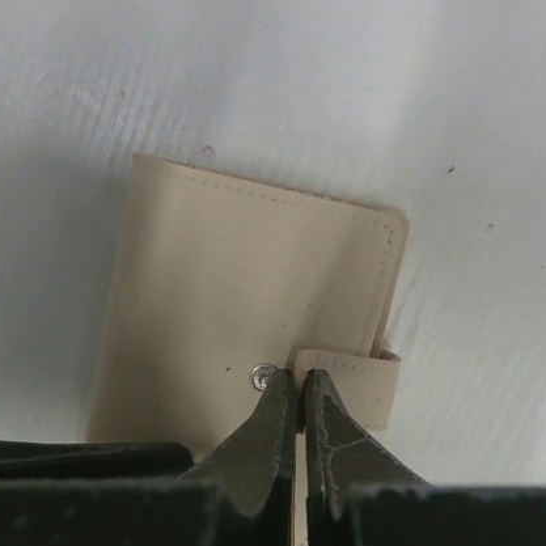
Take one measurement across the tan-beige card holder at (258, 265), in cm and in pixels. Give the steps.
Physical size ≈ 7.5 cm
Opposite edges: (110, 296), (383, 341)
Size in the image = √((383 - 110)² + (341 - 296)²) = 277 px
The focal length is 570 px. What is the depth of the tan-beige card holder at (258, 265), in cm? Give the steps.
Depth = focal length × physical size / size in the image = 570 × 7.5 / 277 = 15.4 cm
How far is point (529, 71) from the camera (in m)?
0.161
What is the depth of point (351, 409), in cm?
16.1
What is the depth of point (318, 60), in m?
0.156
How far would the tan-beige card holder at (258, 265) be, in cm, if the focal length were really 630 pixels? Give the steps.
Depth = focal length × physical size / size in the image = 630 × 7.5 / 277 = 17.1 cm
